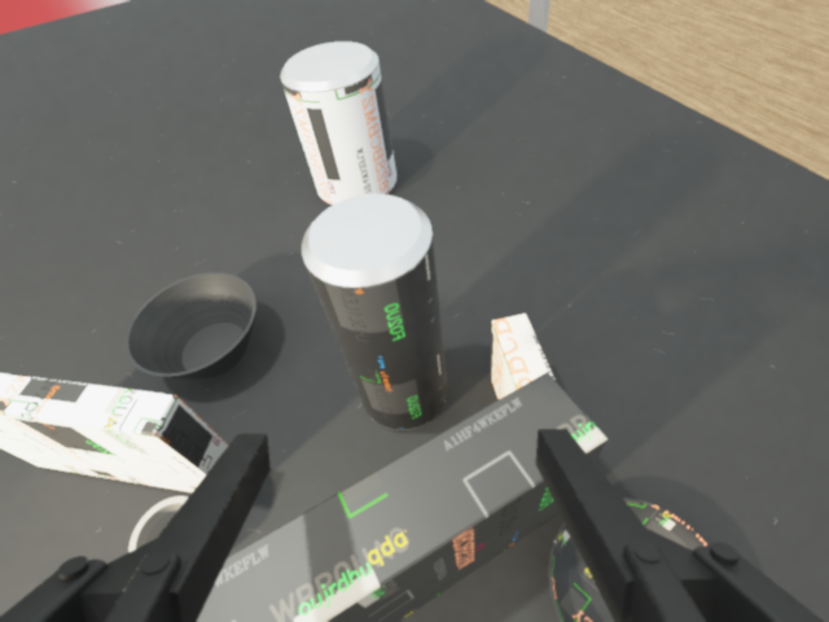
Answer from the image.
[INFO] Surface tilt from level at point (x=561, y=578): 43 deg
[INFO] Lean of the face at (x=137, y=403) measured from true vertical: 90 deg
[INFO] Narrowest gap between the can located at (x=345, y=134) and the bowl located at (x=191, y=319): 119 mm
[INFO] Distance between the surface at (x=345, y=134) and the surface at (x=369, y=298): 219 mm
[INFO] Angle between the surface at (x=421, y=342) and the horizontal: 90 deg
